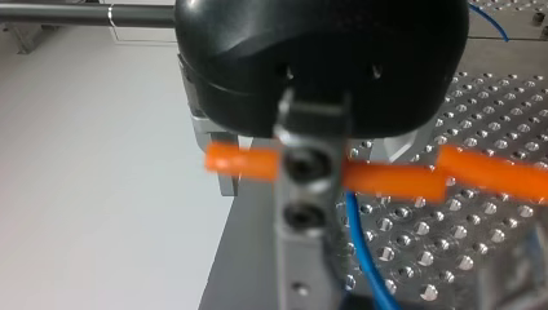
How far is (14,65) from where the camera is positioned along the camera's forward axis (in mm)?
1663

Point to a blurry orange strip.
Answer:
[394,180]

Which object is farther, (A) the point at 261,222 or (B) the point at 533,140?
(B) the point at 533,140

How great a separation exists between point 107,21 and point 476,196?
20.39 inches

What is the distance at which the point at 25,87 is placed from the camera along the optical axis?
5.002 feet

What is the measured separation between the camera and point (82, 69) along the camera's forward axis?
159.8 centimetres

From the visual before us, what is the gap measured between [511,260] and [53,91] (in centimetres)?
164.8

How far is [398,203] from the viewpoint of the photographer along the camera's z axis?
23.8cm

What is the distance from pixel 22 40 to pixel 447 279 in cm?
217.1

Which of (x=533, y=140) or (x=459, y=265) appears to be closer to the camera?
(x=459, y=265)

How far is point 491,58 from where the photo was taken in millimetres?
353

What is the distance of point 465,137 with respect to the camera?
278 mm

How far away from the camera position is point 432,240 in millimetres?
218

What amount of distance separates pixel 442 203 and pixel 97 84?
152.8cm

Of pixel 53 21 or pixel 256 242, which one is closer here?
pixel 256 242

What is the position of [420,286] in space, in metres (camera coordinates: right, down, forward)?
(0.072, 0.060, 0.199)

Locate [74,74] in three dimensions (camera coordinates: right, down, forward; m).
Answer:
(-0.815, -0.372, 1.575)

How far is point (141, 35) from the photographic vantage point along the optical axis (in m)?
1.783
